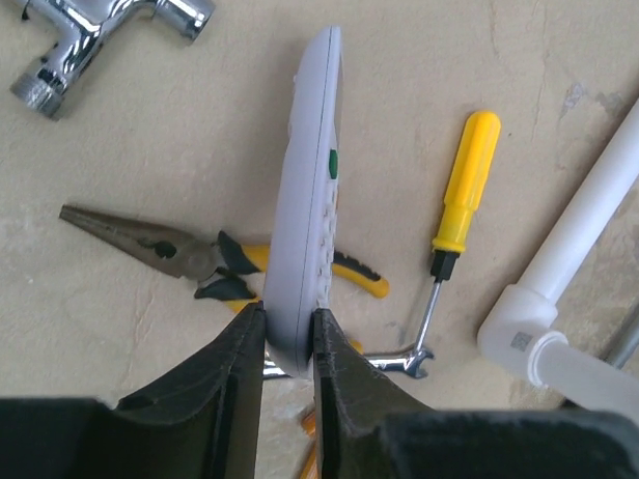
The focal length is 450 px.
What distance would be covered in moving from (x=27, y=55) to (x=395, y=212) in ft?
0.614

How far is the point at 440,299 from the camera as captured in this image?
10.86 inches

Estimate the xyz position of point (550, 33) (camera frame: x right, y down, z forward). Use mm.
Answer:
(142, -127, 275)

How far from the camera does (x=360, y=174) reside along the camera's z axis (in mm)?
241

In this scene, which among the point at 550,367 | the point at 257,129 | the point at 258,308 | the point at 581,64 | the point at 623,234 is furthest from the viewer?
the point at 623,234

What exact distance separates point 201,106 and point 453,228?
14.9 cm

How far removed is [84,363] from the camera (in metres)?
0.203

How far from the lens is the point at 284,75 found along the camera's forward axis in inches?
8.52

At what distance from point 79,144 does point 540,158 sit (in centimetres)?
26.5

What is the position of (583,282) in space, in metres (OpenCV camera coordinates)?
(0.192, 0.031, 0.324)

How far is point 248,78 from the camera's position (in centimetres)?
21.0

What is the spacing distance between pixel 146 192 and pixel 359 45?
0.129 meters

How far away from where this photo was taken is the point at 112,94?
19.0cm

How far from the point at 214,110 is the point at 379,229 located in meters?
0.108

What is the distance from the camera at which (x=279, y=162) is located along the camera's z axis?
8.78 inches

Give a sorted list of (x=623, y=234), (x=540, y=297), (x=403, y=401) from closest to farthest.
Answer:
(x=403, y=401), (x=540, y=297), (x=623, y=234)

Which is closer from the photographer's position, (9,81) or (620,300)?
(9,81)

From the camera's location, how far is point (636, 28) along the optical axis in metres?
0.302

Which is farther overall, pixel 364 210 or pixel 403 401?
pixel 364 210

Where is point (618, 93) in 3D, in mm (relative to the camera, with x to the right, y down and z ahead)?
(205, -100, 306)

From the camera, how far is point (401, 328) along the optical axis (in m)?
0.268

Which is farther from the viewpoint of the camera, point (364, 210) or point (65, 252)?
point (364, 210)
